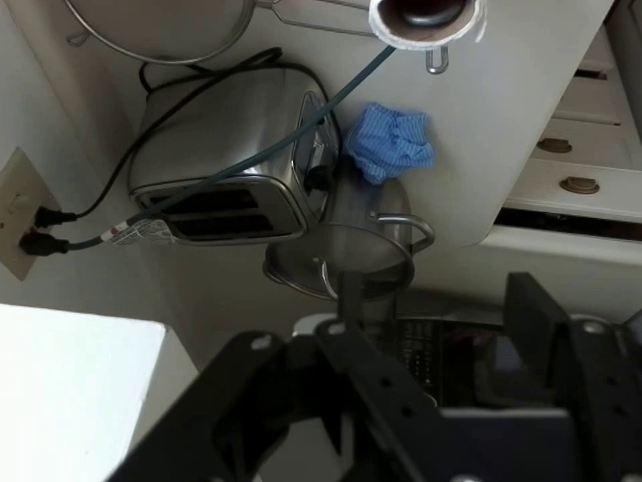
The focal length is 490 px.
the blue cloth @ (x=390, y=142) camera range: 0.651 m
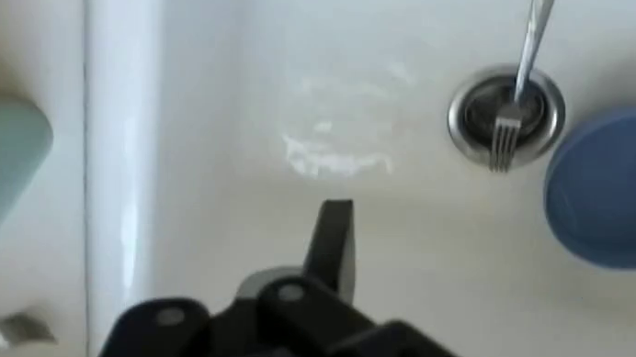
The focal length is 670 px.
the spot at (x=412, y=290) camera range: 0.559 m
